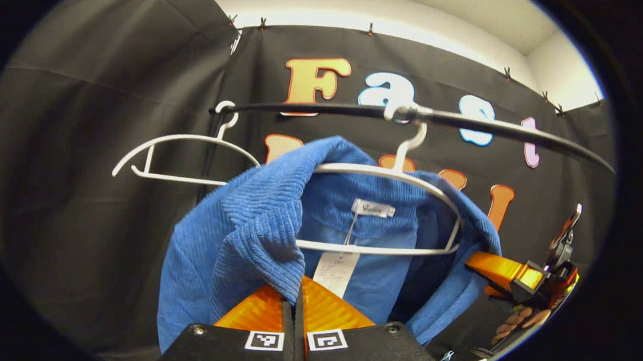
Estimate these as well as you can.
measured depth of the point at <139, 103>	48.2 centimetres
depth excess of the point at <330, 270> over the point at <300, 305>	14.7 centimetres
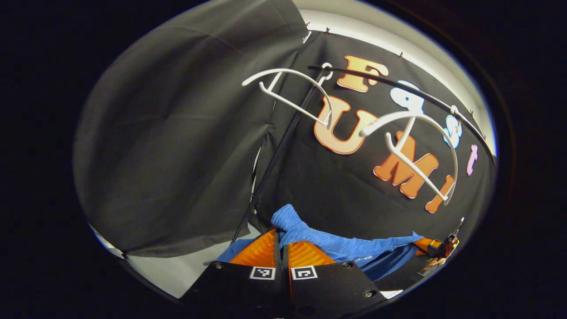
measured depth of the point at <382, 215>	63.6 centimetres
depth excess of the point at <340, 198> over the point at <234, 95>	19.1 centimetres
